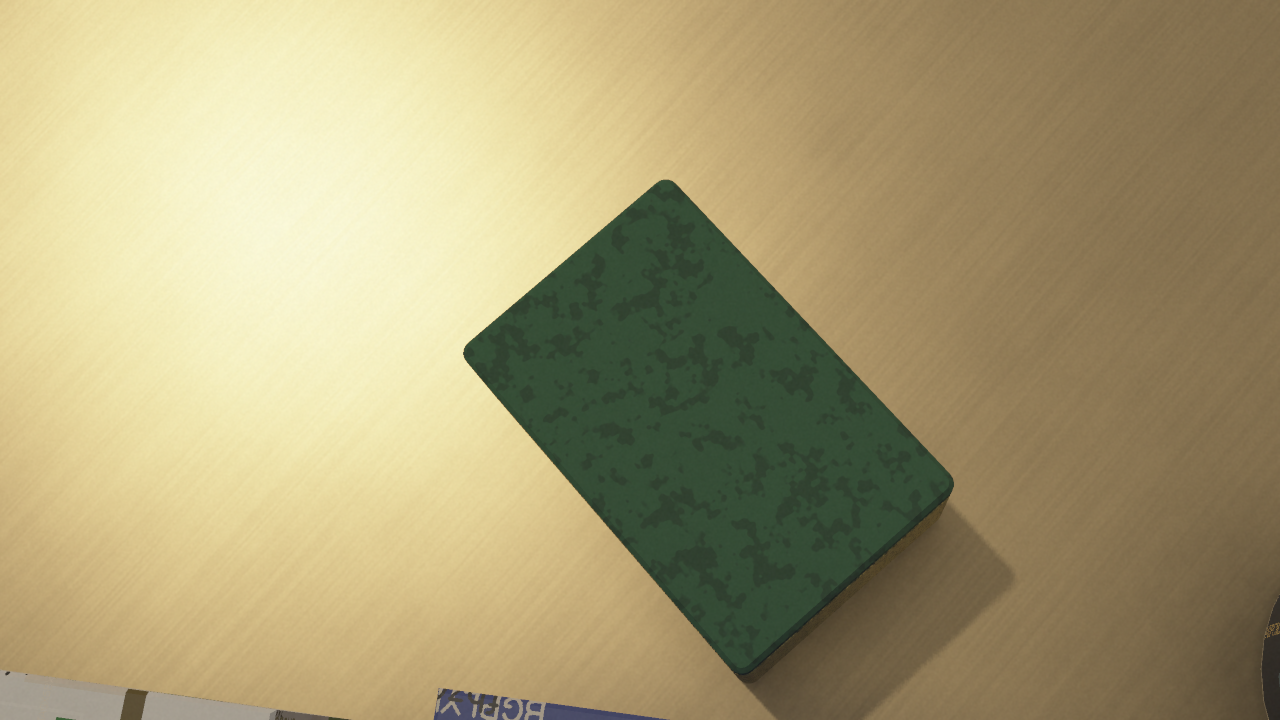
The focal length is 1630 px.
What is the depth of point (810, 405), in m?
0.326
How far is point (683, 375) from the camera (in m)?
0.330
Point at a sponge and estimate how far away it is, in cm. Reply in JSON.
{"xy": [710, 429], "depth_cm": 32.7}
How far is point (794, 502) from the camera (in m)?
0.321
